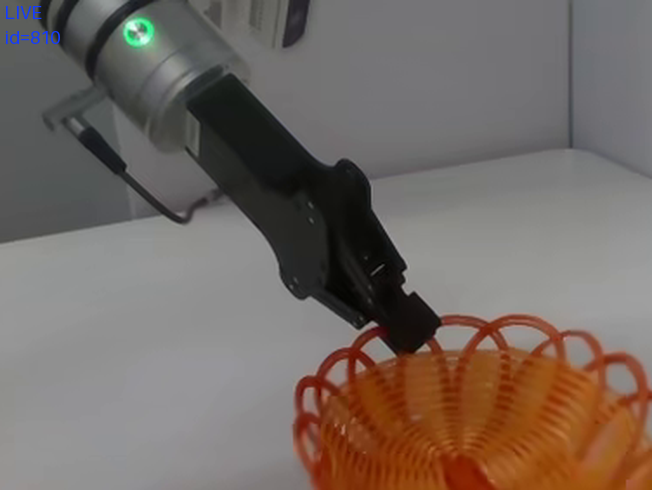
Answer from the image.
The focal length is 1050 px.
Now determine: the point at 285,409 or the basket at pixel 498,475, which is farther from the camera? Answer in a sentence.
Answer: The more distant is the point at 285,409.
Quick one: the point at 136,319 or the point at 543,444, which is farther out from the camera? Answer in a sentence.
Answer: The point at 136,319, it's more distant.
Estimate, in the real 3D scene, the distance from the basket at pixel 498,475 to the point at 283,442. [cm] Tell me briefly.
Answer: Around 11.7 cm.
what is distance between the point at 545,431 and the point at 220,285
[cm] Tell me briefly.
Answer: Just about 31.0 cm.
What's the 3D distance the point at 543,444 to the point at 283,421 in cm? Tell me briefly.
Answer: Looks like 14.2 cm.
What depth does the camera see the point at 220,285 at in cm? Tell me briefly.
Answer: Close to 70.4 cm.
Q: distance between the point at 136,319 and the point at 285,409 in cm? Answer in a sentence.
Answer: I get 16.6 cm.
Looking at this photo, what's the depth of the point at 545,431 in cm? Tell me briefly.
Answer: 44.5 cm from the camera.
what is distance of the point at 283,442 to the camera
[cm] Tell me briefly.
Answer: 50.7 cm or so.
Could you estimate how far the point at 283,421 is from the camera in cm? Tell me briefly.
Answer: About 52.7 cm.
